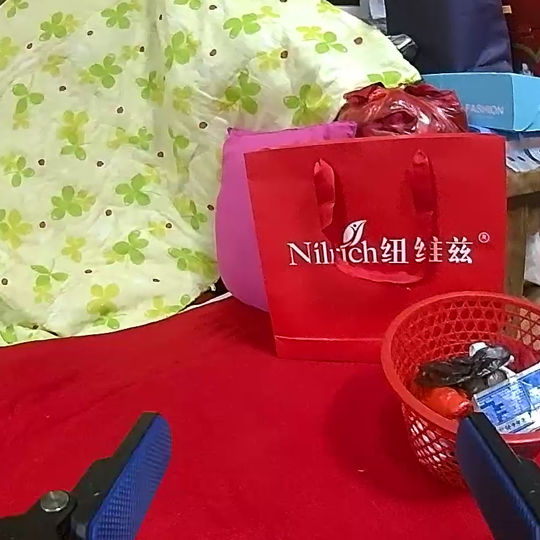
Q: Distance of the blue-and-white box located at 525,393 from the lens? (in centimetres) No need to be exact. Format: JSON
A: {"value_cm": 33}
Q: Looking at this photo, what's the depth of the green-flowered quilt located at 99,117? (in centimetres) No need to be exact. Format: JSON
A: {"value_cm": 93}
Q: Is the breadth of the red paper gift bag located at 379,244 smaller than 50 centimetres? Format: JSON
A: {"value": true}
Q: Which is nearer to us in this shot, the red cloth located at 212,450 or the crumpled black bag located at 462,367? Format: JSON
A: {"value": "crumpled black bag"}
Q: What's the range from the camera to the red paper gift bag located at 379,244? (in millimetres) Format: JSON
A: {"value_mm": 534}
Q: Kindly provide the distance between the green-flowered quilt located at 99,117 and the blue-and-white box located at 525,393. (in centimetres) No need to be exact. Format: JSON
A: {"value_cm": 116}
